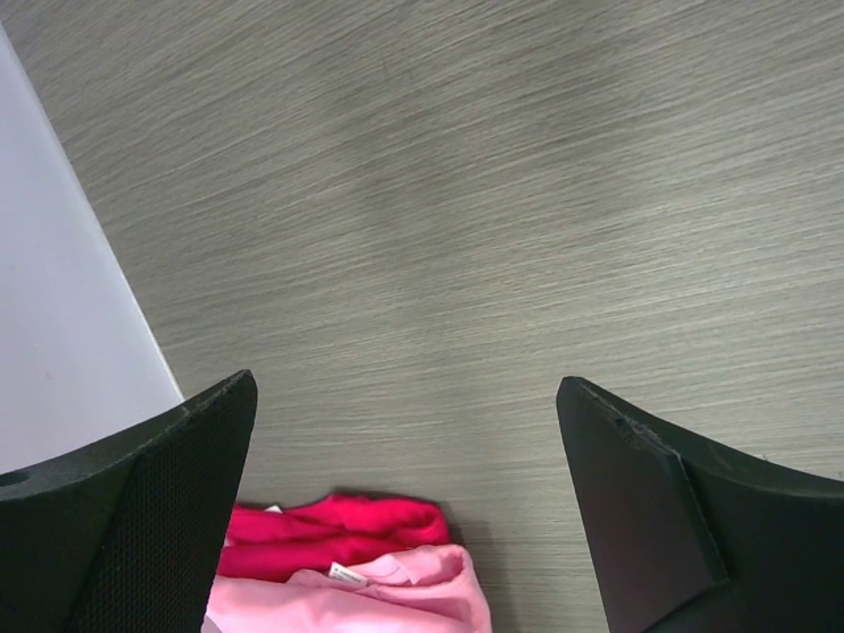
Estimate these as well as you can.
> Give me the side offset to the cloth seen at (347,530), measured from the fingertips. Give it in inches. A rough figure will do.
Left by 2 inches.
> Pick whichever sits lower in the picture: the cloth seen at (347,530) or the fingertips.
The cloth seen at (347,530).
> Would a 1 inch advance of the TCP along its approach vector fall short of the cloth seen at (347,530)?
Yes.
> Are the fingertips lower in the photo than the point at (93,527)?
No.
